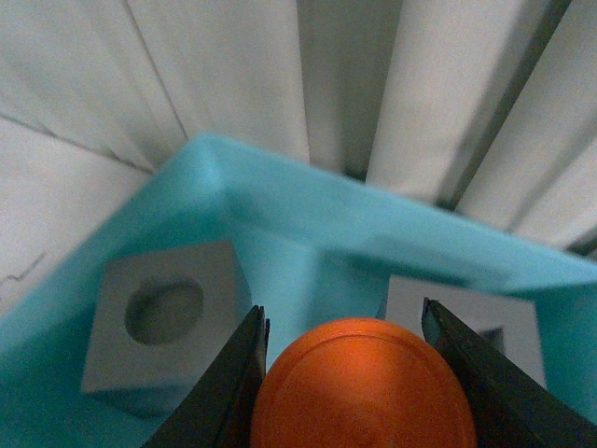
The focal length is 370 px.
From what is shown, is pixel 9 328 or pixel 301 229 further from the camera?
pixel 301 229

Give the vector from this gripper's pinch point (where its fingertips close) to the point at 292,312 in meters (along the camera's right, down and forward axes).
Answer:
(-0.013, 0.048, 0.212)

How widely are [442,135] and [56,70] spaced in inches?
12.71

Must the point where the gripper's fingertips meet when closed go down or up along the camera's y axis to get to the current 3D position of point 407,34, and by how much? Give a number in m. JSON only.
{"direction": "up", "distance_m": 0.107}

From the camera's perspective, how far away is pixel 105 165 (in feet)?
1.33

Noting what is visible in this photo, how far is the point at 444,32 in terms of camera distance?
0.16 meters

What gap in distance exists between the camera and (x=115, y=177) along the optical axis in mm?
395

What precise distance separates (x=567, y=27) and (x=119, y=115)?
13.17 inches

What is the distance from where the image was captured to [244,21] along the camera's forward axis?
0.21 meters

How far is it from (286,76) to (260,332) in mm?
190

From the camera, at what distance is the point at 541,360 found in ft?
0.66

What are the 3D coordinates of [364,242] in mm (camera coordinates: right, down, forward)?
(51, 11, 292)

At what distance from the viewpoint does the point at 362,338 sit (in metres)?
0.08

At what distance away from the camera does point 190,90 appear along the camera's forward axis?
0.895 feet

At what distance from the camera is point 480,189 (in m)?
0.23

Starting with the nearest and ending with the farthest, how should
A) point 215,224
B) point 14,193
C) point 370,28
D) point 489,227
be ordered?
point 370,28
point 489,227
point 215,224
point 14,193

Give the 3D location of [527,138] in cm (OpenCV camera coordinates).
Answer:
(11.3, -4.4, 18.2)

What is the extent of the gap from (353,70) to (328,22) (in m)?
0.03

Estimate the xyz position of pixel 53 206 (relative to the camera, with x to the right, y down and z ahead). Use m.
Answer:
(-0.253, -0.022, 0.379)

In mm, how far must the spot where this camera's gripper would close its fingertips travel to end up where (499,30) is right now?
143

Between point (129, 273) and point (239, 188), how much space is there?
118 mm

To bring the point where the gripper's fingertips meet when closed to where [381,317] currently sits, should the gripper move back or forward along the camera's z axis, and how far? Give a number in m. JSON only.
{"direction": "forward", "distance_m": 0.124}

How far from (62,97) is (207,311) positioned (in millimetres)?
276

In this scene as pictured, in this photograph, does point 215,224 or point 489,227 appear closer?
point 489,227

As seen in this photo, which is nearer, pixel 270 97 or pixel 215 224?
pixel 270 97

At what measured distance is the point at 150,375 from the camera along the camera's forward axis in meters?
0.21

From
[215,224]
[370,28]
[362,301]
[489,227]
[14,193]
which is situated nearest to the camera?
[370,28]
